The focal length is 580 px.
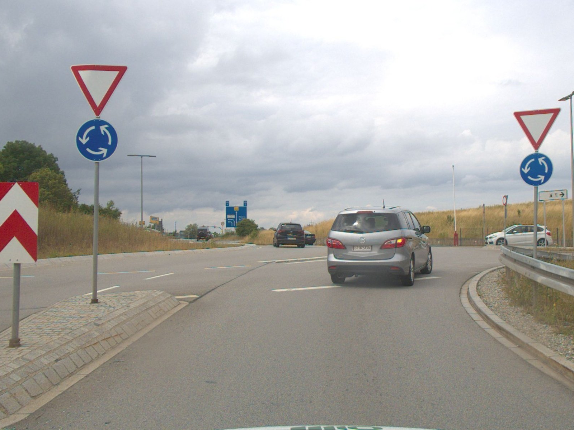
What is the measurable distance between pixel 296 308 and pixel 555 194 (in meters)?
25.3

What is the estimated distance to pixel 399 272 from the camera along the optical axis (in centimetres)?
1109

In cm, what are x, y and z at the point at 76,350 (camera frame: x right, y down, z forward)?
(-209, 129, 584)

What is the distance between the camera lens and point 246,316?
836cm

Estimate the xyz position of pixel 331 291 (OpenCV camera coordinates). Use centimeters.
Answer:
(86, 141, 1122)

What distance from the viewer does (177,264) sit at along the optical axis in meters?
18.6

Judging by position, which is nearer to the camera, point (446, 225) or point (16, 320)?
point (16, 320)

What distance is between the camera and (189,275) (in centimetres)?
1461

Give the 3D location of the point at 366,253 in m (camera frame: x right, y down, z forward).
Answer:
(1.56, 0.73, 11.30)

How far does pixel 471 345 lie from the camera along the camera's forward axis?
6.61 m

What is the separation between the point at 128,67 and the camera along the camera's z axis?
8.40 metres

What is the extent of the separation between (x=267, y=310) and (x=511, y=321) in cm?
350

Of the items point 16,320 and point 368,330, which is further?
point 16,320

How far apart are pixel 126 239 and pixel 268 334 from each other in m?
24.8

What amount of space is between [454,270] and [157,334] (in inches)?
391

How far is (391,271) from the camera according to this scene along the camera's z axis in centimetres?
1117

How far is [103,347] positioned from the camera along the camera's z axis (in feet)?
20.7

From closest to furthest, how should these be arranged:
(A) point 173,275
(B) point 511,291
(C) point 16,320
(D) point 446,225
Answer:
(C) point 16,320 → (B) point 511,291 → (A) point 173,275 → (D) point 446,225

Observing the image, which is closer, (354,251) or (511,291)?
(511,291)

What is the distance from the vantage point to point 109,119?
852cm

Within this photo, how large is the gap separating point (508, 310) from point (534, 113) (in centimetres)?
398

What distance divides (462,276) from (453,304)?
4245 millimetres

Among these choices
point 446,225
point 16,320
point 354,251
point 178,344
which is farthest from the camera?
point 446,225
